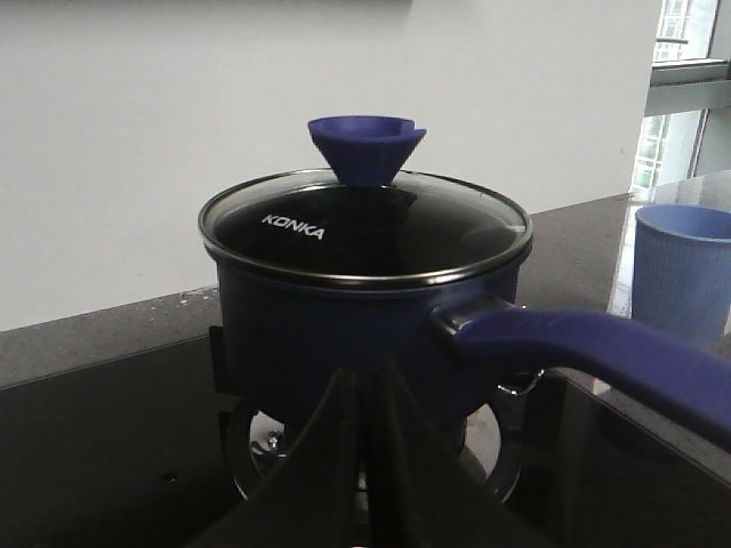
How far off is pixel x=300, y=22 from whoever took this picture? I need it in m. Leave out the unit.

0.498

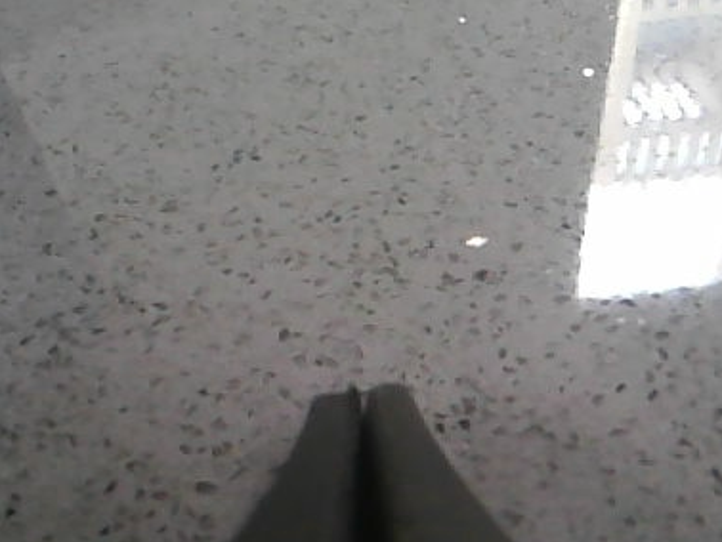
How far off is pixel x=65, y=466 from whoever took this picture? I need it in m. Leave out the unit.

0.160

